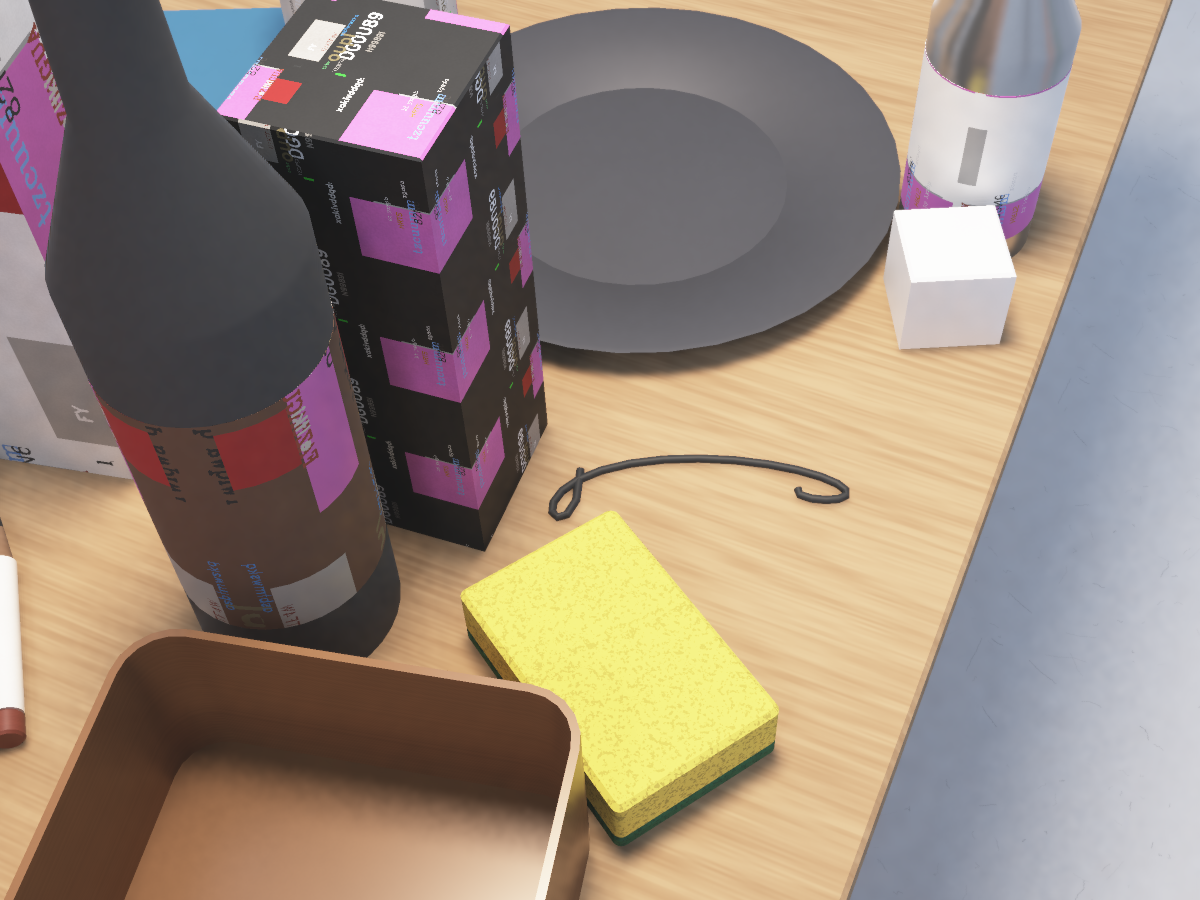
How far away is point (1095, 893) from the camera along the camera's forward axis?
3.702ft

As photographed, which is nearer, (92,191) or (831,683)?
(92,191)

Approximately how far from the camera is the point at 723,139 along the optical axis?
728 mm

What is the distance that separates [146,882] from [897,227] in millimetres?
389

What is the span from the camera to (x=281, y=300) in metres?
0.416

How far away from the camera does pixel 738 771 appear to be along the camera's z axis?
0.520 meters

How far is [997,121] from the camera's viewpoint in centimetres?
60.7

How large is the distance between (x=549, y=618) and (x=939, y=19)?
0.942 ft

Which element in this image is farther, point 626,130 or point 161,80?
point 626,130

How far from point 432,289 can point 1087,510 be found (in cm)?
101.2

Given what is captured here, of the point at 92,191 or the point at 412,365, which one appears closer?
the point at 92,191

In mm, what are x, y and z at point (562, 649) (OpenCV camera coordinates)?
(-13, 70, 522)

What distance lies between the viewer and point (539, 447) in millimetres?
616

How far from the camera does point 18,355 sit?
561mm

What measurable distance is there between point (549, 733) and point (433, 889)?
0.231 feet

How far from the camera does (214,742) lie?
0.532m

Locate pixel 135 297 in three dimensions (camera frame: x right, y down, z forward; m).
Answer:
(-0.124, -0.041, 0.398)

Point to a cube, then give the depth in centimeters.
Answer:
(948, 277), 61.0 centimeters
